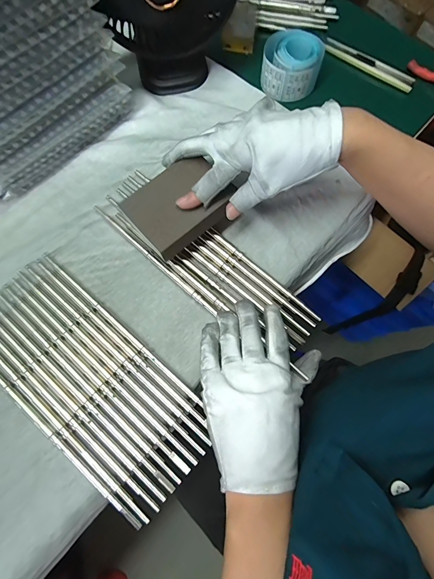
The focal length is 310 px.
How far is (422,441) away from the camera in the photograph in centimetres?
19.5

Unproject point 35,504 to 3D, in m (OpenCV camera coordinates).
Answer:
(-0.162, 0.192, 0.274)

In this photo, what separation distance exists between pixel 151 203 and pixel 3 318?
19.2 centimetres

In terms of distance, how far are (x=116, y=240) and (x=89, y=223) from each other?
1.60 inches

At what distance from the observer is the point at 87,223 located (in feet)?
1.146

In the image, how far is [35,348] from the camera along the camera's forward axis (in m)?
0.304

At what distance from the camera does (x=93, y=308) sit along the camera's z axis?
1.029ft

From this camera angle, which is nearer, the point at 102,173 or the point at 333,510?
the point at 333,510

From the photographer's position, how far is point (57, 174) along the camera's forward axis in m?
0.368

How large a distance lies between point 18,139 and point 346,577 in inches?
17.20

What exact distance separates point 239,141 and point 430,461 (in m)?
0.262

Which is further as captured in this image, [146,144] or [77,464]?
[146,144]

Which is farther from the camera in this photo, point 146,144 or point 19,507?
point 146,144

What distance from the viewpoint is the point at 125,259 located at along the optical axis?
13.13 inches

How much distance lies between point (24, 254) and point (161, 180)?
174 millimetres

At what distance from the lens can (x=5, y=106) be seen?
277 millimetres

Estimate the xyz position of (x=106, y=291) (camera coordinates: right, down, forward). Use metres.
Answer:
(-0.117, 0.002, 0.325)

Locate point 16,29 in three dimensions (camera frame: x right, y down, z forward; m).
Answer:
(-0.157, -0.204, 0.241)

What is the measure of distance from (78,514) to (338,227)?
0.377m

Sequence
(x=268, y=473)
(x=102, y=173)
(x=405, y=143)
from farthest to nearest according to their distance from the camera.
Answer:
(x=102, y=173), (x=405, y=143), (x=268, y=473)

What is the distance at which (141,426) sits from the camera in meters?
0.282

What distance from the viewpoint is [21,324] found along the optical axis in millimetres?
312

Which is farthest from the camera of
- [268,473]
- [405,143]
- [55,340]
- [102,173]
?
[102,173]
